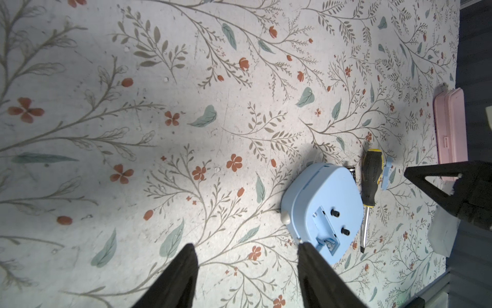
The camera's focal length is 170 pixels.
the screwdriver located at column 373, row 158 distance (gripper tips): 9.8 inches.
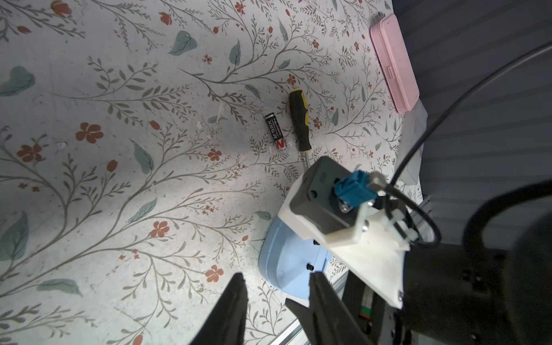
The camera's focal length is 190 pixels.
the battery located at column 271, row 120 distance (gripper tips): 7.5 inches.
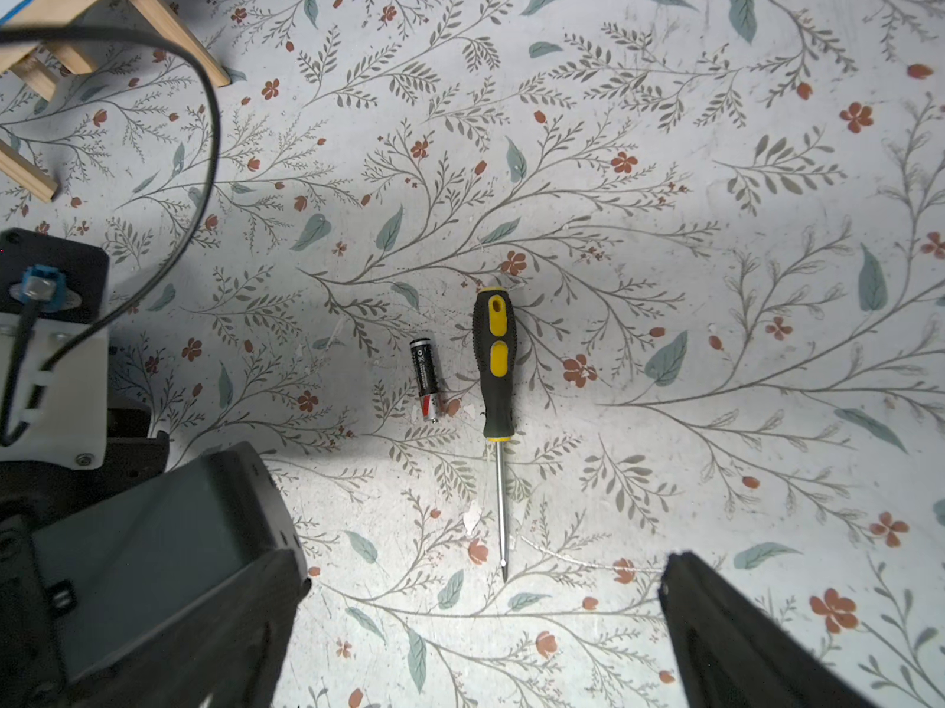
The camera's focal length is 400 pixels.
the black-and-yellow screwdriver located at column 495, row 325 distance (gripper tips): 5.7 inches.
